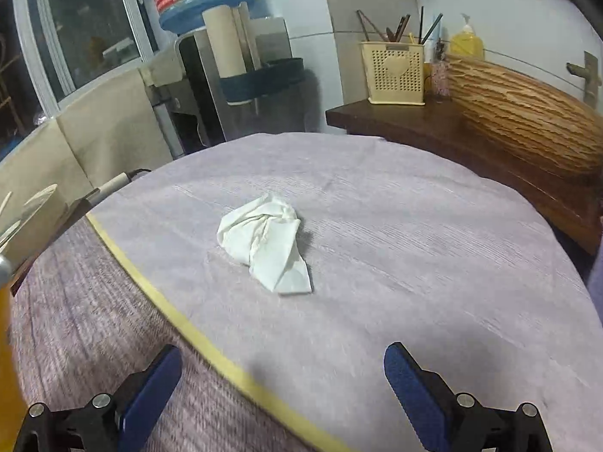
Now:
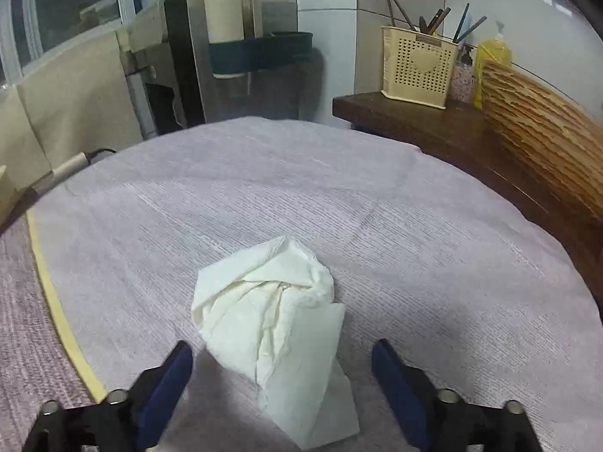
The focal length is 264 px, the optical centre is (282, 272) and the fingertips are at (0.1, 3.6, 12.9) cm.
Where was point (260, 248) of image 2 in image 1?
[254, 201]
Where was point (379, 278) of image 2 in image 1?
[331, 214]
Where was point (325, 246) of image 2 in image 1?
[298, 203]
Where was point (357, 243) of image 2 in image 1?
[319, 199]
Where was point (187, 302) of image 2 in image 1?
[215, 238]
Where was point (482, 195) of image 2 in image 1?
[431, 163]
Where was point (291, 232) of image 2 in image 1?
[275, 195]
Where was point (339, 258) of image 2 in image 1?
[306, 207]
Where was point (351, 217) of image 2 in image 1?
[316, 185]
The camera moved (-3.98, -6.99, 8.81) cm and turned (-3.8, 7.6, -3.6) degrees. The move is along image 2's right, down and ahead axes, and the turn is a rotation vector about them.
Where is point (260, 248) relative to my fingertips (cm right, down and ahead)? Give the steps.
Match in image 1: (254, 201)
Lens distortion: small
With the camera's turn undone = (254, 201) rotated by (3.8, -7.6, 3.6) degrees = (222, 177)
Shift in y = 177 - 248 = -71 px
Pixels from centre = 177 - 272 = -95 px
Depth = (focal length × move down - pixels from centre × move ahead) / shift = (264 × (-6.99) - (-95) × 8.81) / (-71) = (-1845.36 - (-836.95)) / (-71) = -1008.41 / (-71) = 14.2 cm
Right of the camera = (x - centre x) × depth / focal length = (260 - 282) × 14.2 / 264 = -1.2 cm
Down from the camera = (y - centre y) × depth / focal length = (248 - 272) × 14.2 / 264 = -1.3 cm
From the fingertips = (right, down, depth) - fingertips = (-1.2, -1.3, 14.2) - (0.1, 3.6, 12.9) = (-1.3, -4.9, 1.3) cm
Between the fingers? no
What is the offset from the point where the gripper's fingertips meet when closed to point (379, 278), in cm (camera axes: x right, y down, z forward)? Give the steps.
Match in image 1: (331, 214)
Lens distortion: small
With the camera's turn undone = (331, 214) rotated by (3.8, -7.6, 3.6) degrees = (300, 199)
Shift in x = 300 - 379 = -79 px
Pixels from centre = 300 - 282 = 18 px
Depth = (focal length × move right - pixels from centre × move ahead) / shift = (264 × (-3.98) - 18 × 8.81) / (-79) = (-1050.72 - 158.58) / (-79) = -1209.3 / (-79) = 15.3 cm
Right of the camera ≈ 5.9 cm
Down from the camera ≈ 0.4 cm
From the fingertips = (right, down, depth) - fingertips = (5.9, 0.4, 15.3) - (0.1, 3.6, 12.9) = (5.8, -3.2, 2.4) cm
Between the fingers? no
